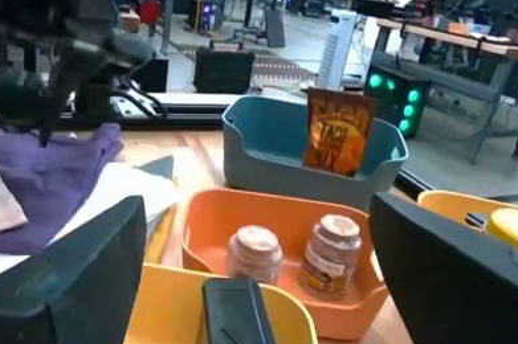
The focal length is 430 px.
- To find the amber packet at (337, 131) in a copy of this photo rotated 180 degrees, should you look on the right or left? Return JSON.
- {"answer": "left"}
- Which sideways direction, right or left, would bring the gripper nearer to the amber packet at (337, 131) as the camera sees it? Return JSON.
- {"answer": "right"}
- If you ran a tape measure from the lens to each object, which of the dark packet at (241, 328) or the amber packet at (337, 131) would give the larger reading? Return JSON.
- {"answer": "the amber packet"}
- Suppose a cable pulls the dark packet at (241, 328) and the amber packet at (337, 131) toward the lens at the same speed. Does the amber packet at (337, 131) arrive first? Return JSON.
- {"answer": "no"}
